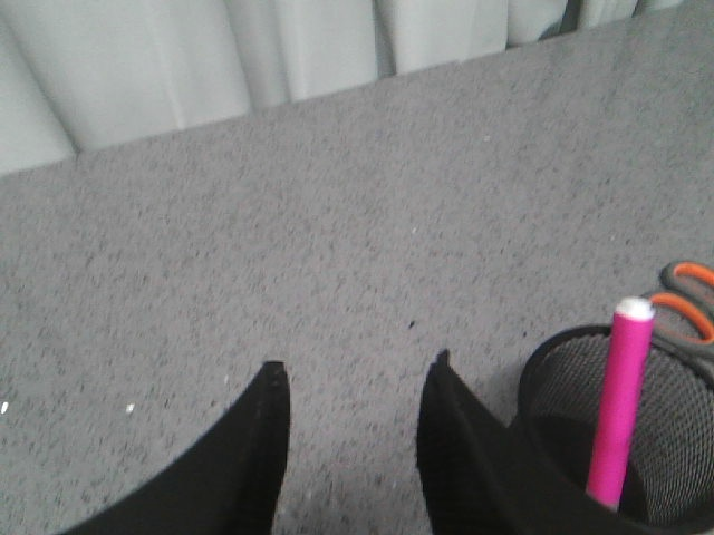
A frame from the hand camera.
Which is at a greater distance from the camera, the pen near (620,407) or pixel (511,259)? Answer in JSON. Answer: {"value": "pixel (511,259)"}
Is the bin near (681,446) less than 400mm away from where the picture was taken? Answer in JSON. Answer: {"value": true}
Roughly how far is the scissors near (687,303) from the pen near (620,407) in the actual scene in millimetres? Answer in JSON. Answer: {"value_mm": 169}
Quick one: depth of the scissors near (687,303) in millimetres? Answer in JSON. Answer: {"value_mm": 369}
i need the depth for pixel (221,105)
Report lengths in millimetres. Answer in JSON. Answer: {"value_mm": 496}
